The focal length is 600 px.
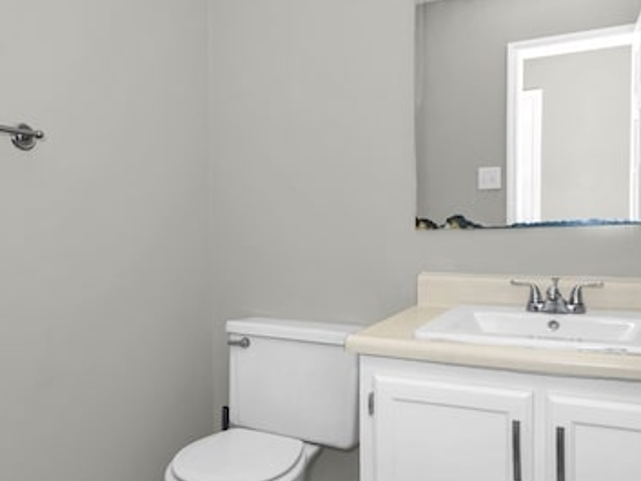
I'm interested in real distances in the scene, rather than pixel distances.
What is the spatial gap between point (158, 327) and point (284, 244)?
0.52 meters

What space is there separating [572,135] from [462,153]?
1.05ft

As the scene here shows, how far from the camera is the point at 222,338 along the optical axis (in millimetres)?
2276

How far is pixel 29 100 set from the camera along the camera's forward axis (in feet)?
5.29

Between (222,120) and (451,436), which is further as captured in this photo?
(222,120)

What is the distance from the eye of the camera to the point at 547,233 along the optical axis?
175 cm

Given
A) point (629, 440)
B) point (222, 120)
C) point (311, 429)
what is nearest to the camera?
point (629, 440)

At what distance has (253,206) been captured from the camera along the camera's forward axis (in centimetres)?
219

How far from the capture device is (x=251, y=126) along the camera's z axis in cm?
219

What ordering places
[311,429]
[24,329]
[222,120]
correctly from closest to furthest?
[24,329] < [311,429] < [222,120]

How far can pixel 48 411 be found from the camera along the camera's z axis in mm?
1679

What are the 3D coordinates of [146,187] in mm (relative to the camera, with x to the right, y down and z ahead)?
(-585, -177, 1991)

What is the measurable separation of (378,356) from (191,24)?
4.82ft

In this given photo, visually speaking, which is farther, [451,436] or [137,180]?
[137,180]

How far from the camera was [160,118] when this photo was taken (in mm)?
2044

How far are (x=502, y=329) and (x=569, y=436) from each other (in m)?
0.48

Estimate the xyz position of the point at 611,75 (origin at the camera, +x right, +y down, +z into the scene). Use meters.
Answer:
(0.81, -0.46, 1.67)

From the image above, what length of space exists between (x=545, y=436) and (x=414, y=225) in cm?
86

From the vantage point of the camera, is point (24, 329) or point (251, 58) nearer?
point (24, 329)

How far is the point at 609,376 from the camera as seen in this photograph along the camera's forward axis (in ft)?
3.72

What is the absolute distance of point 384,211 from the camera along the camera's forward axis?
1.97 m

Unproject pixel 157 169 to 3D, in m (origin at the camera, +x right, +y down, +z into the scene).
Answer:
(-0.56, -0.24, 2.03)

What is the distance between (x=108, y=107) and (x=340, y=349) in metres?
1.05
